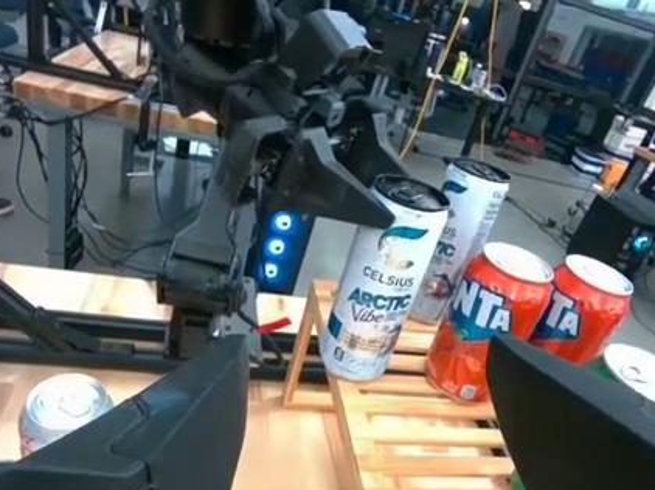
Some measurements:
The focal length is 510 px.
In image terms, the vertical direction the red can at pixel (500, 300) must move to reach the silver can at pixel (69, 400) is down.
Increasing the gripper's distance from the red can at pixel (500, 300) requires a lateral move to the left.
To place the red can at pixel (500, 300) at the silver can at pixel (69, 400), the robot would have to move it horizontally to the left in the image.
